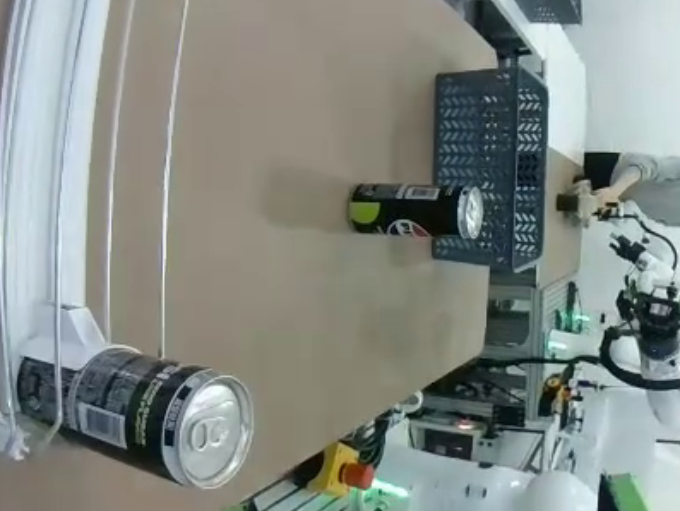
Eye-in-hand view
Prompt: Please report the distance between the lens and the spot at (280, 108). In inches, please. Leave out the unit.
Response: 22.0

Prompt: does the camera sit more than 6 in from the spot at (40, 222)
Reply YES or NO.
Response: YES.

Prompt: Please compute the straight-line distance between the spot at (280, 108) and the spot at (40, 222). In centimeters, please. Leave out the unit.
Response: 27.3

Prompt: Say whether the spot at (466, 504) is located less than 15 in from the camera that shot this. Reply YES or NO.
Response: NO.

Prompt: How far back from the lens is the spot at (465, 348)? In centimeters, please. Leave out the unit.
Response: 108.4

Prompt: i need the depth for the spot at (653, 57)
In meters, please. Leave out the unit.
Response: 4.101

